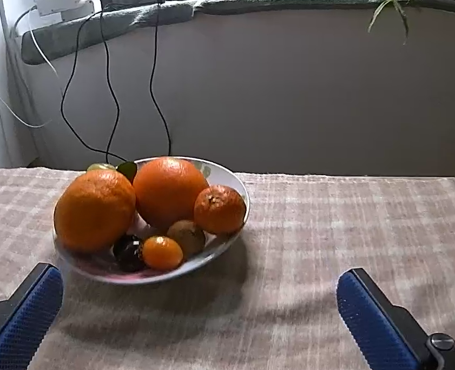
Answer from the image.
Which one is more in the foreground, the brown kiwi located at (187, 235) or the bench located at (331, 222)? The brown kiwi is closest.
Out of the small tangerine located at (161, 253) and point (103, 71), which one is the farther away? The more distant is point (103, 71).
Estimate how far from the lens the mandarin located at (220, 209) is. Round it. It's roughly 24 cm from the lens.
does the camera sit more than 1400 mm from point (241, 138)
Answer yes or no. no
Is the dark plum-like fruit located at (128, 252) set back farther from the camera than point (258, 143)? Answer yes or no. no
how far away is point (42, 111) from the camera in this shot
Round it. That's 69 cm.
